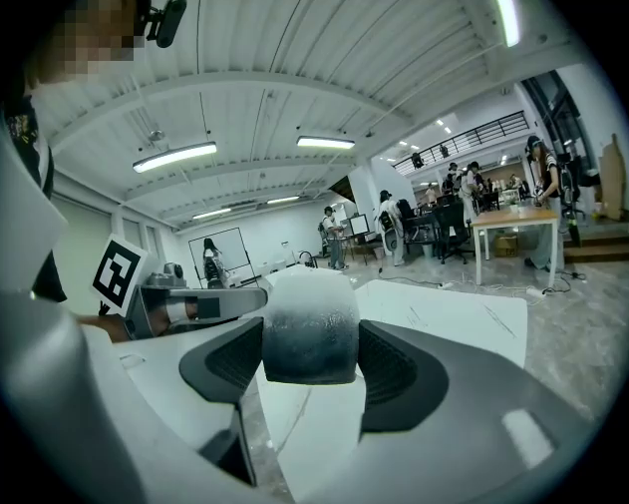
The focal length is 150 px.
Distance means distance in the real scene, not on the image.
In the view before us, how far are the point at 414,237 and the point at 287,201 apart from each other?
3849mm

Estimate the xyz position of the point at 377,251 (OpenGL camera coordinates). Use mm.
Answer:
(1588, 20, -3643)

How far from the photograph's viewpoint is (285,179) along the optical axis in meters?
4.025

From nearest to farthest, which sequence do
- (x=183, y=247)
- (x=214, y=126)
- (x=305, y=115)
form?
(x=214, y=126) → (x=305, y=115) → (x=183, y=247)

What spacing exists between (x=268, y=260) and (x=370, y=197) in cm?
375.7

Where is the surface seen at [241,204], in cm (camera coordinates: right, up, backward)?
(-229.6, 150.1, -434.1)

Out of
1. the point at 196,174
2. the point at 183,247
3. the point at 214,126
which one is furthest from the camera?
the point at 183,247

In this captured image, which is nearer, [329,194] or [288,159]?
[288,159]

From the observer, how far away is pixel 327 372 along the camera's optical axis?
64 millimetres

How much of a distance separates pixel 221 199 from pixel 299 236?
2.700m

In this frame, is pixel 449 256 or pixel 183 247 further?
pixel 183 247

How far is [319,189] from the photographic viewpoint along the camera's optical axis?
475.6 centimetres

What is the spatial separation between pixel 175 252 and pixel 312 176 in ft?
16.629

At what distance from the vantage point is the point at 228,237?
312.3 cm

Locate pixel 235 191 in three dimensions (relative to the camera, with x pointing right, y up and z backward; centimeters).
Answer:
(-222.2, 170.6, -377.3)

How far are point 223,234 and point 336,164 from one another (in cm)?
322.3

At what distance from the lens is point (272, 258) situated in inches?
193.09

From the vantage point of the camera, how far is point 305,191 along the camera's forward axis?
4673 mm

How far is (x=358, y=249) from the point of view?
4515 millimetres

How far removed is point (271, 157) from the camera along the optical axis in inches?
107.31

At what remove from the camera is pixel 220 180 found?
113.73 inches

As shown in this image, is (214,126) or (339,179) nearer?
(214,126)

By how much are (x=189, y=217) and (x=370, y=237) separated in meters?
5.746
